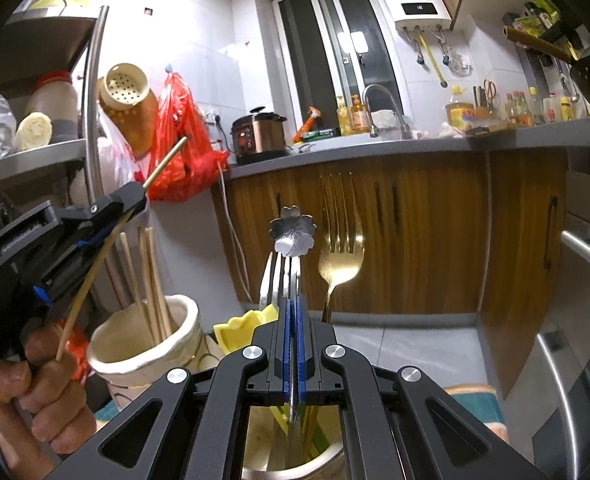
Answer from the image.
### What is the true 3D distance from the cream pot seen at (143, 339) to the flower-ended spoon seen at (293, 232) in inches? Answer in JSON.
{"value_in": 5.3}

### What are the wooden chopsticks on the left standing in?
A cream-coloured pot

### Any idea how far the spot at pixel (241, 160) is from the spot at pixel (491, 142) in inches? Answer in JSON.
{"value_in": 41.9}

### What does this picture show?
A kitchen with wooden cabinets and a grey counter, seen past black gripper jaws in front of pots holding cutlery and chopsticks, with a hand and another black gripper at the left.

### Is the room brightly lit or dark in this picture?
The room is brightly lit, although it looks dark outside the window.

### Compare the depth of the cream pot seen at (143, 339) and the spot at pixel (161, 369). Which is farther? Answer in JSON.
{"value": "cream pot seen at (143, 339)"}

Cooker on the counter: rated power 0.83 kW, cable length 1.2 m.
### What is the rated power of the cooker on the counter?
0.83 kW

